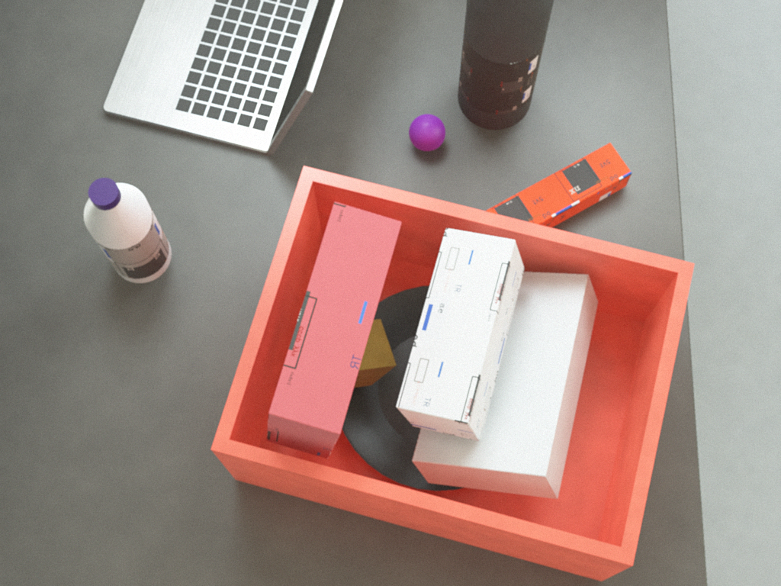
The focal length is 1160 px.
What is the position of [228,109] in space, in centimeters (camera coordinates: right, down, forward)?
(-19.2, -21.7, 136.8)

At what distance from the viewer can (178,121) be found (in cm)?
136.3

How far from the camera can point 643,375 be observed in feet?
3.90

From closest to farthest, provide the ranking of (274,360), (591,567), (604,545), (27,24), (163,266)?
(604,545)
(591,567)
(274,360)
(163,266)
(27,24)

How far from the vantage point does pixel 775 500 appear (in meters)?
2.08

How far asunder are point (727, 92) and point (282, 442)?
1.54 metres

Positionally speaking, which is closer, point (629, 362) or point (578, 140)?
point (629, 362)

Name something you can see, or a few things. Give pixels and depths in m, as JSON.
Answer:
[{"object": "bottle", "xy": [126, 230], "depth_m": 1.186}]

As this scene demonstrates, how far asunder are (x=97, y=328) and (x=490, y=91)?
512 millimetres

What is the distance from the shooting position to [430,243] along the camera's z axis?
1238mm

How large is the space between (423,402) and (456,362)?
4.8cm

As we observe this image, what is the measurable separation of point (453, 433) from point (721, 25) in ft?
5.19

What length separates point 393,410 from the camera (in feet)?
4.12

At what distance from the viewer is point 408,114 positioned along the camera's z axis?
137.7cm

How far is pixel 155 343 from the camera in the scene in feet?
4.23

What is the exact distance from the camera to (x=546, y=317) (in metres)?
1.17

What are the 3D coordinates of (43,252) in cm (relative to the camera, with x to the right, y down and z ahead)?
(-39.7, -4.7, 132.5)

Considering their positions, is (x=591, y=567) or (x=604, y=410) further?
(x=604, y=410)
